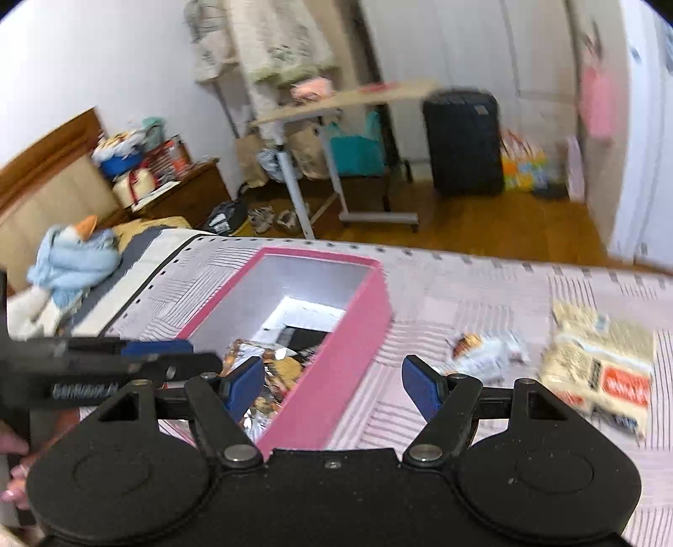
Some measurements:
<question>How far does the surface at [380, 162] lie from the point of view of this shot? Use metres. Roughly is fine. Just the number.</question>
<answer>1.53</answer>
<question>Estimate how far from the lens the surface at [469, 527] is. Use metres. Roughly is fine. Just the number.</question>
<answer>0.03</answer>
<question>Work out how far the surface at [531, 344] is from the surface at [122, 244]. Use metres. Roughly is fine. Just the number.</question>
<answer>1.25</answer>
<question>From this vantage point, how far off is the surface at [324, 397]? Use metres. Roughly is fine. Just the number.</question>
<answer>0.31</answer>
<question>Give me the depth of the surface at [353, 95]. Use metres. Roughly is fine. Just the number.</question>
<answer>0.88</answer>
<question>Find the distance between the surface at [531, 344] and the camera. Use metres. Roughly is fine. Just the number.</question>
<answer>0.34</answer>
<question>what depth is the surface at [279, 186] at
Use metres. Roughly is fine. Just the number.</question>
<answer>1.85</answer>
